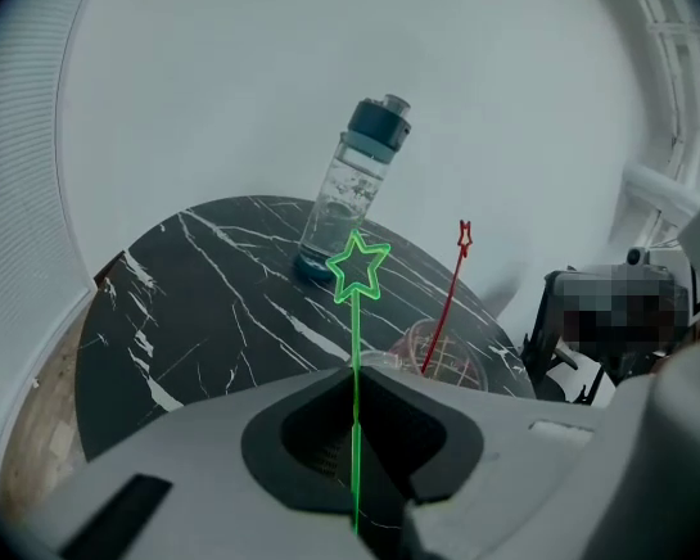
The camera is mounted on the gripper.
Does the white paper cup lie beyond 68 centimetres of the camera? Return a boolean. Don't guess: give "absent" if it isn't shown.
absent

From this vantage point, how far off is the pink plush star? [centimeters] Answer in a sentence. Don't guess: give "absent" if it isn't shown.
absent

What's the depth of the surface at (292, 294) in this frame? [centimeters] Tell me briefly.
25.1 centimetres.

